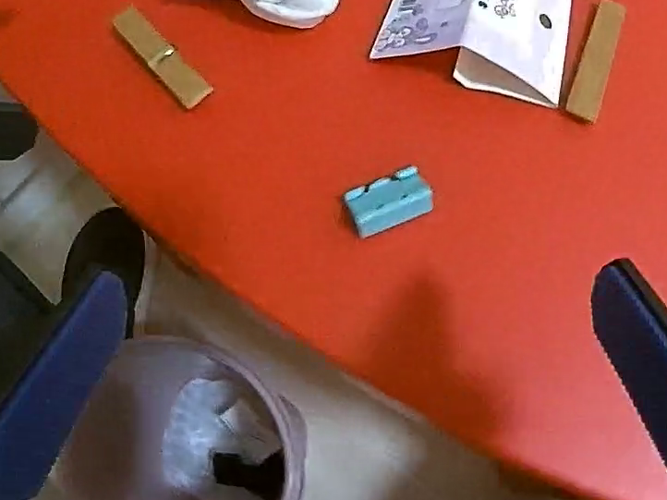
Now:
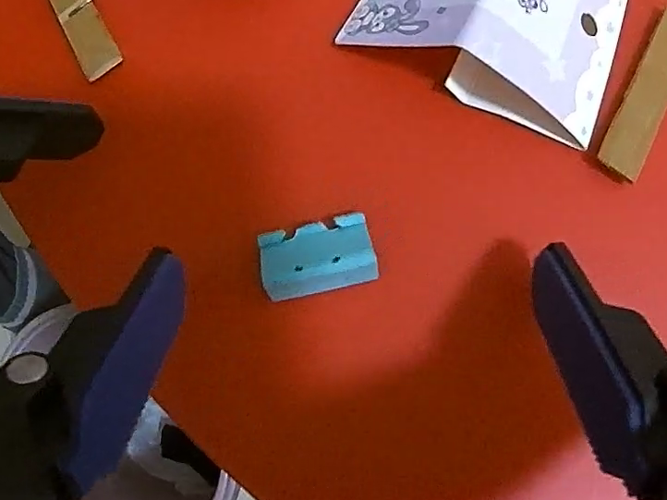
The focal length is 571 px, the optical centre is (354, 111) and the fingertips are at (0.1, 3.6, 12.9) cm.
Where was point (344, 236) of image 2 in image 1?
[404, 184]
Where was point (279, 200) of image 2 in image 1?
[353, 168]
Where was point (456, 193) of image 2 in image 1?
[474, 146]
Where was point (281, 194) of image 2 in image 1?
[354, 164]
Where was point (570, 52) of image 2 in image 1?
[535, 41]
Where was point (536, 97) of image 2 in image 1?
[517, 73]
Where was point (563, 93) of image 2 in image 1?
[534, 69]
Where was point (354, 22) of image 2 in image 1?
[381, 42]
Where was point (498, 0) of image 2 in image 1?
[481, 12]
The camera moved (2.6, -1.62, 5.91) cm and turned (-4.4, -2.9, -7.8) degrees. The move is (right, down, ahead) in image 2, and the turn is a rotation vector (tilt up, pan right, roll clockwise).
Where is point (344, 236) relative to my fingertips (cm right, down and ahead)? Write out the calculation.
Same point in image 1: (404, 184)
Lens distortion: small
With the camera's turn undone = (404, 184) rotated by (4.4, 2.9, 7.8) degrees = (425, 148)
Disparity in y = 148 - 236 = -88 px
Pixels from centre = 148 - 111 = 37 px
Depth = (focal length · move down - pixels from centre · move ahead) / disparity = (571 · (-1.62) - 37 · 5.91) / (-88) = (-925.02 - 218.67) / (-88) = -1143.69 / (-88) = 13.0 cm
Right of the camera = (x - centre x) · depth / focal length = (344 - 354) · 13.0 / 571 = -0.2 cm
Down from the camera = (y - centre y) · depth / focal length = (236 - 111) · 13.0 / 571 = 2.8 cm
Offset = (right, down, depth) - fingertips = (-0.2, 2.8, 13.0) - (0.1, 3.6, 12.9) = (-0.3, -0.8, 0.1) cm
Would closing now pinch that exact spot? yes
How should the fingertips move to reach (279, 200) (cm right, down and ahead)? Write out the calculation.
Same point in image 1: (353, 168)
Lens distortion: small
With the camera's turn undone = (353, 168) rotated by (4.4, 2.9, 7.8) degrees = (377, 125)
Disparity in x = 377 - 279 = 98 px
Pixels from centre = 377 - 354 = 23 px
Depth = (focal length · move right - pixels from centre · move ahead) / disparity = (571 · 2.6 - 23 · 5.91) / 98 = (1484.6 - 135.93) / 98 = 1348.67 / 98 = 13.8 cm
Right of the camera = (x - centre x) · depth / focal length = (279 - 354) · 13.8 / 571 = -1.8 cm
Down from the camera = (y - centre y) · depth / focal length = (200 - 111) · 13.8 / 571 = 2.2 cm
Offset = (right, down, depth) - fingertips = (-1.8, 2.2, 13.8) - (0.1, 3.6, 12.9) = (-1.9, -1.4, 0.9) cm
Would closing now pinch that exact spot? maybe
